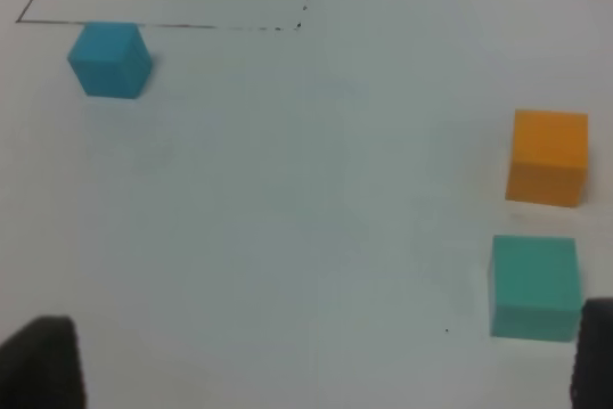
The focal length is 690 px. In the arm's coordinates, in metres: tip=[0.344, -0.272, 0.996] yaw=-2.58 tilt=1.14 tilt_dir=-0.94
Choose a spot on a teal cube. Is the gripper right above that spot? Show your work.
Teal cube: at (534, 287)
Where the gripper would land: below the picture
Offset right in the picture ≈ 0.091 m
Offset up in the picture ≈ 0.126 m
Picture right, in the arm's axes = (cos(yaw), sin(yaw)) = (cos(-2.58), sin(-2.58)) = (-0.846, -0.533)
Picture up, in the arm's axes = (-sin(yaw), cos(yaw)) = (0.533, -0.846)
Move = offset right × picture right + offset up × picture up = 0.091 × (-0.846, -0.533) + 0.126 × (0.533, -0.846) = (-0.010, -0.155) m
Target = tip + move = (0.344, -0.272) + (-0.010, -0.155) = (0.334, -0.427) m
Distance to move = √((-0.010)² + (-0.155)²) = 0.155 m
Lined up (within 0.02 m)? 0.155 ≥ 0.02, so no
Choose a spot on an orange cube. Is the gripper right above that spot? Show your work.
Orange cube: at (548, 155)
Where the gripper would land: below the picture
Offset right in the picture ≈ 0.117 m
Offset up in the picture ≈ 0.204 m
Picture right, in the arm's axes = (cos(yaw), sin(yaw)) = (cos(-2.58), sin(-2.58)) = (-0.846, -0.533)
Picture up, in the arm's axes = (-sin(yaw), cos(yaw)) = (0.533, -0.846)
Move = offset right × picture right + offset up × picture up = 0.117 × (-0.846, -0.533) + 0.204 × (0.533, -0.846) = (0.010, -0.235) m
Target = tip + move = (0.344, -0.272) + (0.010, -0.235) = (0.354, -0.507) m
Distance to move = √(0.010² + (-0.235)²) = 0.235 m
Lined up (within 0.02 m)? 0.235 ≥ 0.02, so no
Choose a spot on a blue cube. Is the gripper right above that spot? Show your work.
Blue cube: at (109, 58)
Where the gripper would land: below the picture
Offset right in the picture ≈ -0.151 m
Offset up in the picture ≈ 0.322 m
Picture right, in the arm's axes = (cos(yaw), sin(yaw)) = (cos(-2.58), sin(-2.58)) = (-0.846, -0.533)
Picture up, in the arm's axes = (-sin(yaw), cos(yaw)) = (0.533, -0.846)
Move = offset right × picture right + offset up × picture up = -0.151 × (-0.846, -0.533) + 0.322 × (0.533, -0.846) = (0.299, -0.192) m
Target = tip + move = (0.344, -0.272) + (0.299, -0.192) = (0.643, -0.464) m
Distance to move = √(0.299² + (-0.192)²) = 0.355 m
Lined up (within 0.02 m)? 0.355 ≥ 0.02, so no
